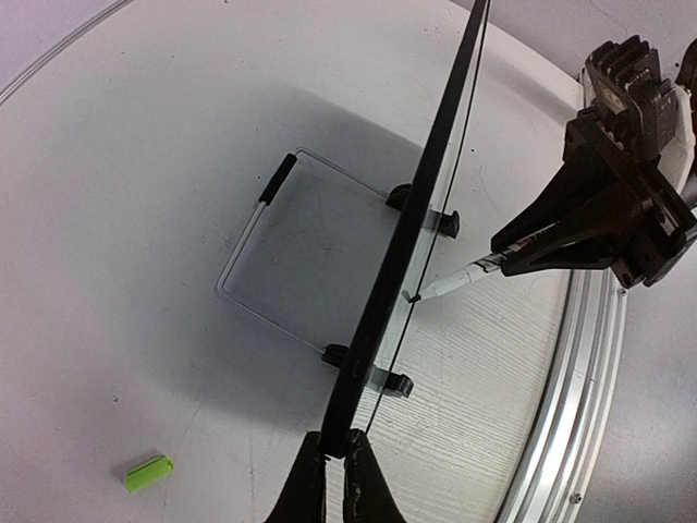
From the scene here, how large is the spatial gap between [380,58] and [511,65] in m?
0.239

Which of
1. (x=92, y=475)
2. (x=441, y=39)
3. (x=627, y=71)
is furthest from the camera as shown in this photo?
(x=441, y=39)

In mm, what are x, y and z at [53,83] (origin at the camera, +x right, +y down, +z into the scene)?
(-354, -213, 331)

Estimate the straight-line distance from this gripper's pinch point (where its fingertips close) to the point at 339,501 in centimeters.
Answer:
20.1

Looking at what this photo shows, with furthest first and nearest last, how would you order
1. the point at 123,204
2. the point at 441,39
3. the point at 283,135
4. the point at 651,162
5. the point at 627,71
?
1. the point at 441,39
2. the point at 283,135
3. the point at 123,204
4. the point at 651,162
5. the point at 627,71

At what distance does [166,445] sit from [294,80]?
0.384m

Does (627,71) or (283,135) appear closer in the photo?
(627,71)

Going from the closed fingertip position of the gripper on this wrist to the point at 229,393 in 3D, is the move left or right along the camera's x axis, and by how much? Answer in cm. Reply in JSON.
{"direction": "left", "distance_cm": 8.3}

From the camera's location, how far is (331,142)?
1.193 ft

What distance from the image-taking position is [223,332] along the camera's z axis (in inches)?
10.81

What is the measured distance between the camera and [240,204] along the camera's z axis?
0.319 m

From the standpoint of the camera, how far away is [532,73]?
0.508 m

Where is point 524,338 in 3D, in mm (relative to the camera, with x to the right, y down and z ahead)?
(180, 81, 323)

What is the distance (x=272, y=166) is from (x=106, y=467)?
0.301 m

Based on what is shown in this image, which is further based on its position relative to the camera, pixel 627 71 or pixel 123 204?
pixel 123 204

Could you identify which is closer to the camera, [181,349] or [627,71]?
[627,71]

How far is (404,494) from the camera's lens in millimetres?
251

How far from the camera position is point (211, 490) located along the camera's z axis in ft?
0.743

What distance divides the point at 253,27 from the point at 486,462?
55.6 cm

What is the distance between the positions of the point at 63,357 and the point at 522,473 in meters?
0.407

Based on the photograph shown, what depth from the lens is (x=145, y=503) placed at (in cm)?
21.0

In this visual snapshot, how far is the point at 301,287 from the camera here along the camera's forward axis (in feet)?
0.987

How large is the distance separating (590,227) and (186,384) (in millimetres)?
284

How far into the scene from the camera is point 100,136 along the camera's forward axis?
316mm

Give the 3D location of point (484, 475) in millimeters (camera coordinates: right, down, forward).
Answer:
(126, 192, 267)

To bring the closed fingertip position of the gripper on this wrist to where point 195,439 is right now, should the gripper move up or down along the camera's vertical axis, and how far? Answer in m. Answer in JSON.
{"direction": "down", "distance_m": 0.086}

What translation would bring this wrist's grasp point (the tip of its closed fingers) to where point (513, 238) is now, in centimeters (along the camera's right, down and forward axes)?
(9.7, -6.1, 9.8)
